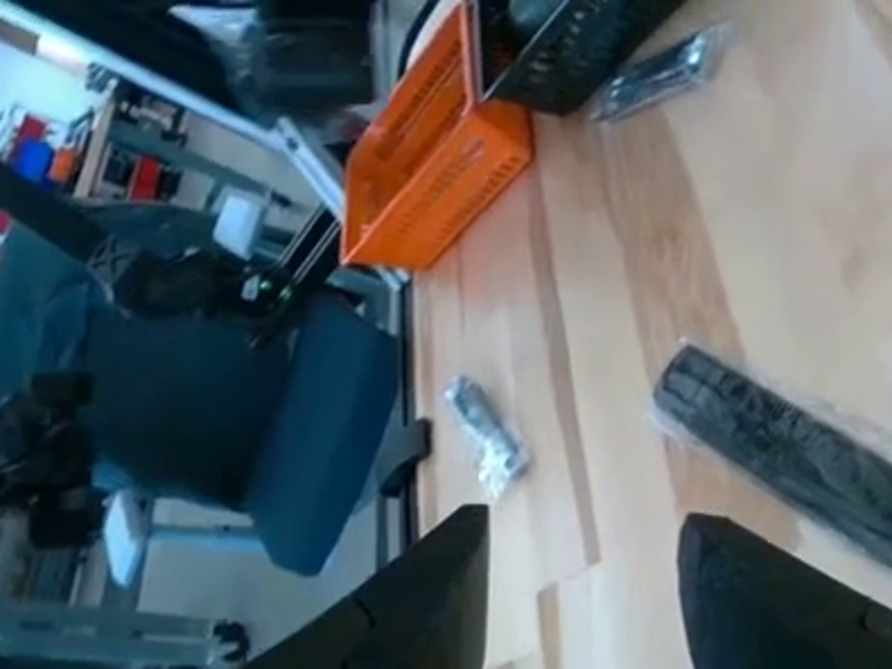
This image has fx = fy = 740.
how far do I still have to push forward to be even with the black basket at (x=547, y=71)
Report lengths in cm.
33.2 cm along the approach axis.
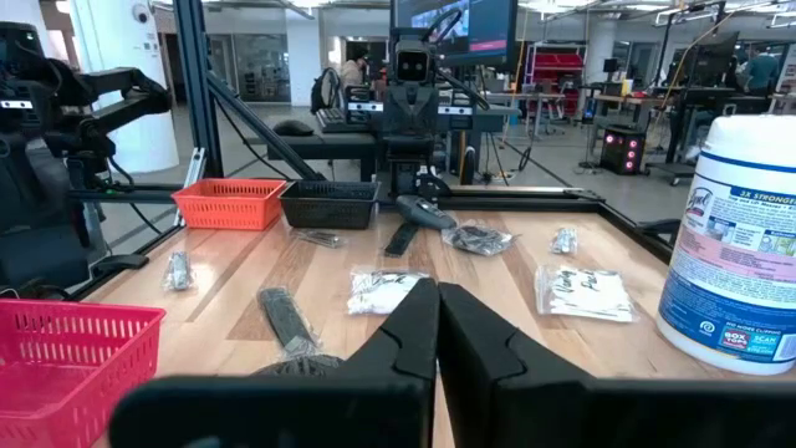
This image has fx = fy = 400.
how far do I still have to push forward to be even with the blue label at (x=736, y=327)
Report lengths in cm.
19.3 cm along the approach axis.
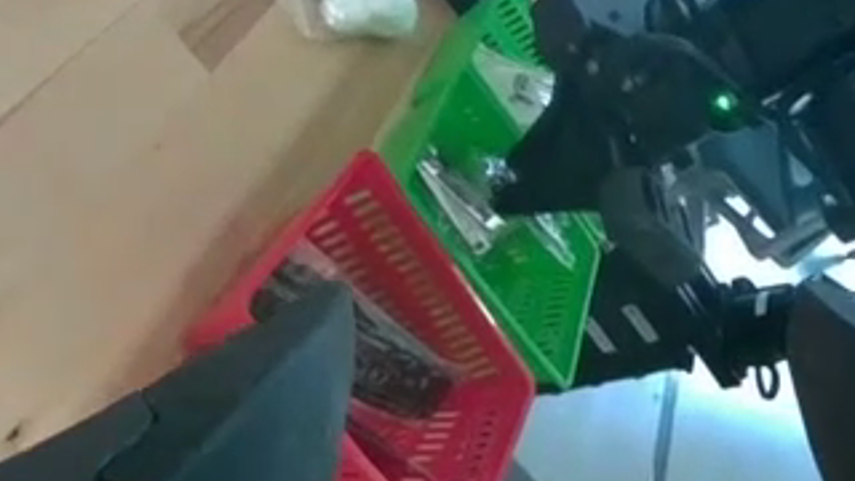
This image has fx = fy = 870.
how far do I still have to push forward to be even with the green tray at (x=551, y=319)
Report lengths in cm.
34.0 cm along the approach axis.
